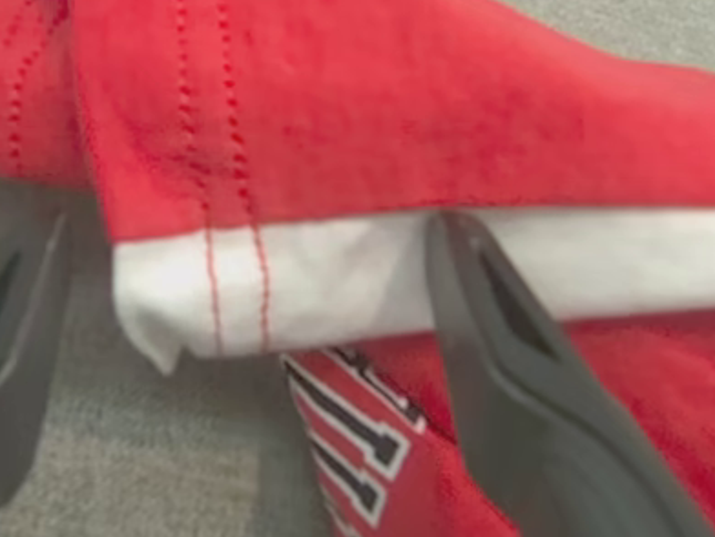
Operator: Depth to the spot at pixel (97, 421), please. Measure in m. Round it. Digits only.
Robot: 0.12
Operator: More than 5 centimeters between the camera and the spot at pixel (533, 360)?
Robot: yes
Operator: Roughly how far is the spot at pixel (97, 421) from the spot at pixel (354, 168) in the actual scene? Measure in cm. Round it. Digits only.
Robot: 5
